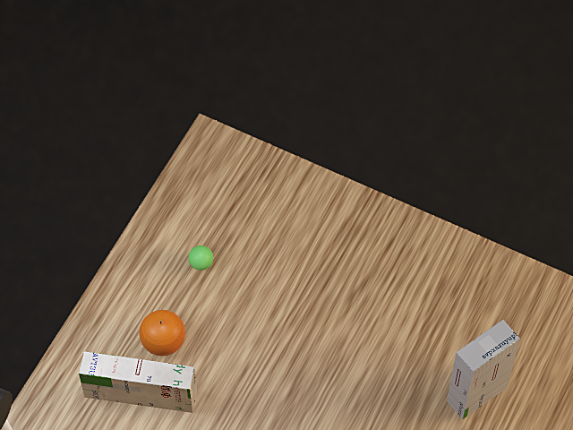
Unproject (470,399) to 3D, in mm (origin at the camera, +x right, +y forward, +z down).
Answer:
(273, 2569, 274)

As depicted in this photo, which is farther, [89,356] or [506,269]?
[506,269]

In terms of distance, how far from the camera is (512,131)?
12.875ft

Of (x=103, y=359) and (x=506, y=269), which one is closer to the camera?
(x=103, y=359)

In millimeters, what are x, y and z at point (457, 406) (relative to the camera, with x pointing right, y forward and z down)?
(258, 2605, 288)

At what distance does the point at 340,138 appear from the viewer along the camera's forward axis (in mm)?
3915

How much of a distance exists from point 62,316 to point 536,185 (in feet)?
3.560

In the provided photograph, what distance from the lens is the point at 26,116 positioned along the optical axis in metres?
3.944

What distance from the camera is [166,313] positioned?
2.642 m

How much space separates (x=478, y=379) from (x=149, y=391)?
1.599 feet

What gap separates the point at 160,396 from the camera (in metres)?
2.590

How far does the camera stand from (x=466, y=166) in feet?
12.723

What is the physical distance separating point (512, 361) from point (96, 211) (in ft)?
4.875

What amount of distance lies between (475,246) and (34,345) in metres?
1.240

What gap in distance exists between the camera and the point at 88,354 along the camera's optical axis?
101.56 inches

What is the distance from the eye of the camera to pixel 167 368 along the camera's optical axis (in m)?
2.568

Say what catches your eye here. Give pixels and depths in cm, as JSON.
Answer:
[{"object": "box", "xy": [483, 369], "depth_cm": 249.4}]
